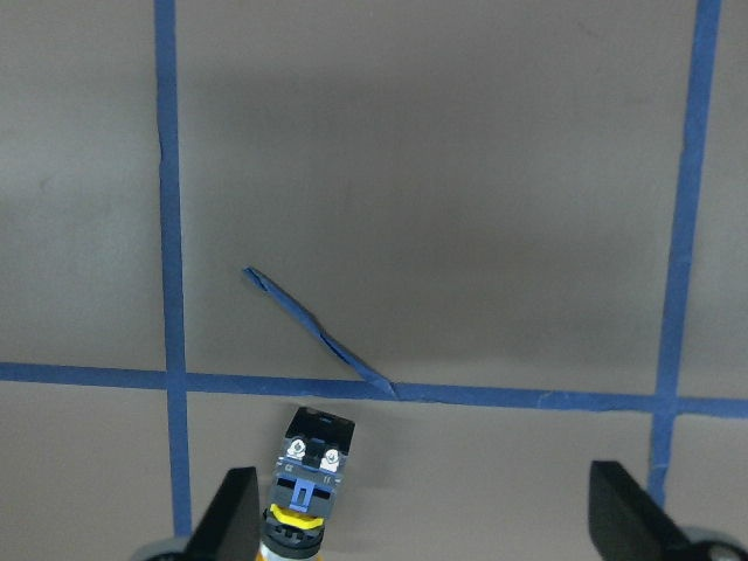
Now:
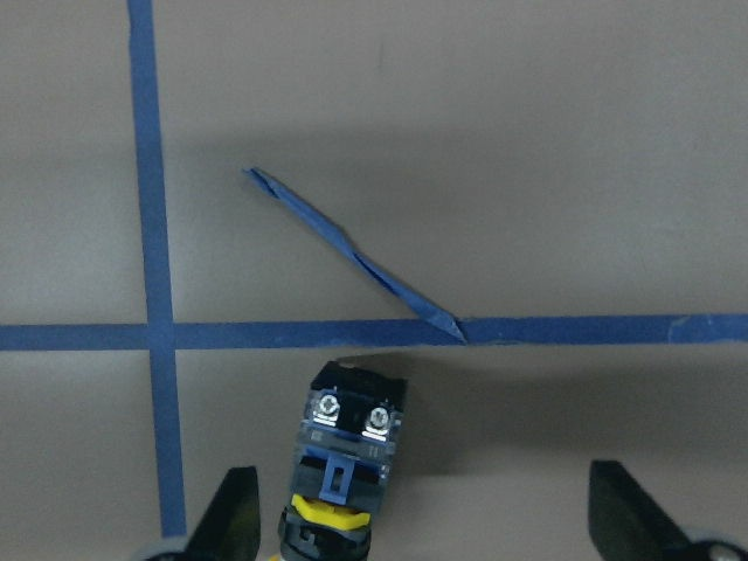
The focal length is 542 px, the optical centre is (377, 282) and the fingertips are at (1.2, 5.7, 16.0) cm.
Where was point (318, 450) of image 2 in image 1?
[289, 476]
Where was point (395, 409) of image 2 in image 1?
[343, 453]
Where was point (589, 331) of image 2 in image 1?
[485, 397]
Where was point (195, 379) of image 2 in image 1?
[201, 412]
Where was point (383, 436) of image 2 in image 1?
[334, 468]
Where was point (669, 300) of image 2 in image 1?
[540, 381]
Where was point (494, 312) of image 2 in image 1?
[419, 380]
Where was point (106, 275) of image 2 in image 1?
[136, 335]
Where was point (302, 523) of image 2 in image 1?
[276, 523]
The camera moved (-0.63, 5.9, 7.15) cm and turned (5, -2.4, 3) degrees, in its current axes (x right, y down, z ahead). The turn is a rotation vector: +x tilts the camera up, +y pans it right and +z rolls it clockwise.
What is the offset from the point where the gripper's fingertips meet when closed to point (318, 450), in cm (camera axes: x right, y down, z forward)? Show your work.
In image 1: (289, 476)
Lens distortion: small
With the camera's turn undone = (289, 476) rotated by (-5, 2.4, -3) degrees = (321, 534)
Shift in y = 534 - 450 = 84 px
Pixels from centre = 534 - 282 = 252 px
Depth = (focal length · move down - pixels from centre · move ahead) / shift = (542 · 5.9 - 252 · 7.15) / 84 = (3197.8 - 1801.8) / 84 = 1396 / 84 = 16.6 cm
Right of the camera = (x - centre x) · depth / focal length = (318 - 377) · 16.6 / 542 = -1.8 cm
Down from the camera = (y - centre y) · depth / focal length = (450 - 282) · 16.6 / 542 = 5.1 cm
From the fingertips = (right, down, depth) - fingertips = (-1.8, 5.1, 16.6) - (1.2, 5.7, 16.0) = (-3.0, -0.6, 0.6) cm
Between the fingers? maybe
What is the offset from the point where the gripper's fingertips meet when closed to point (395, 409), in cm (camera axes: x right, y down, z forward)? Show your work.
In image 1: (343, 453)
Lens distortion: small
With the camera's turn undone = (343, 453) rotated by (-5, 2.4, -3) degrees = (376, 507)
Shift in y = 507 - 409 = 98 px
Pixels from centre = 507 - 282 = 225 px
Depth = (focal length · move down - pixels from centre · move ahead) / shift = (542 · 5.9 - 225 · 7.15) / 98 = (3197.8 - 1608.75) / 98 = 1589.05 / 98 = 16.2 cm
Right of the camera = (x - centre x) · depth / focal length = (395 - 377) · 16.2 / 542 = 0.5 cm
Down from the camera = (y - centre y) · depth / focal length = (409 - 282) · 16.2 / 542 = 3.8 cm
From the fingertips = (right, down, depth) - fingertips = (0.5, 3.8, 16.2) - (1.2, 5.7, 16.0) = (-0.7, -1.9, 0.2) cm
Between the fingers? no
